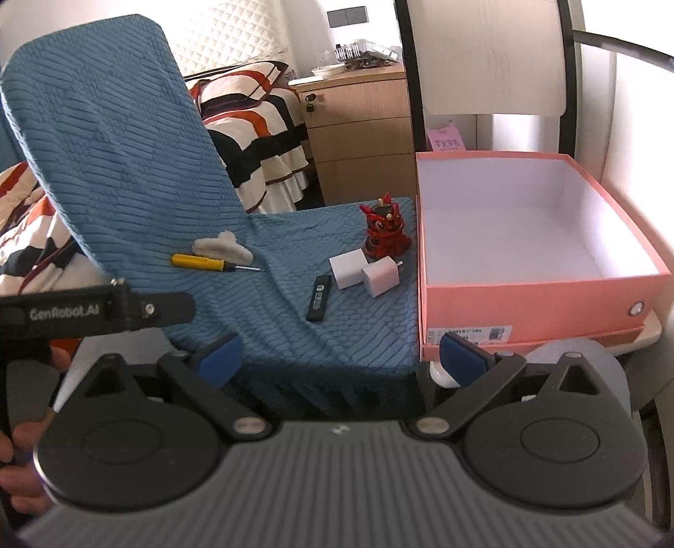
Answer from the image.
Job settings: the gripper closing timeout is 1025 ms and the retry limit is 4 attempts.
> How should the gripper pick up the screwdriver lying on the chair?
Grip it around the middle of its handle and keep the metal tip pointed away from people.
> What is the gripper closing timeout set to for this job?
The gripper closing timeout is set to 1025 ms.
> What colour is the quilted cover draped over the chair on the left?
Blue
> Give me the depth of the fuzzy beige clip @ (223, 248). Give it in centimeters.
It's about 53.1 cm away.
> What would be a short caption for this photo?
Gripper facing small items and an open box
